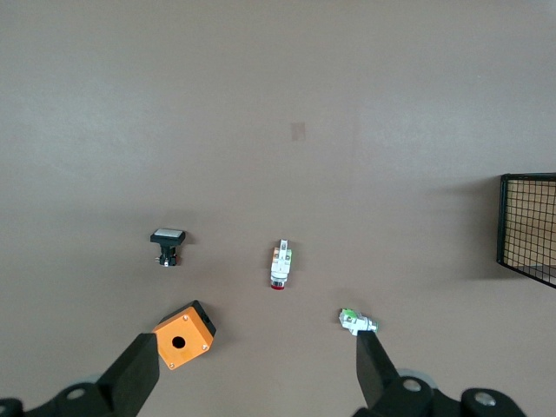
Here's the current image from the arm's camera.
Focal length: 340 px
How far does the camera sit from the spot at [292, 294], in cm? 59.9 cm
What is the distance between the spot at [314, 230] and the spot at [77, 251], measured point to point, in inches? 16.5 in
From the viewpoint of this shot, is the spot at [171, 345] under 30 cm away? no
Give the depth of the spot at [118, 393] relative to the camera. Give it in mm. 115 mm
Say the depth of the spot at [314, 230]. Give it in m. 0.584 m
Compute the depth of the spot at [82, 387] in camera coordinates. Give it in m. 0.107 m
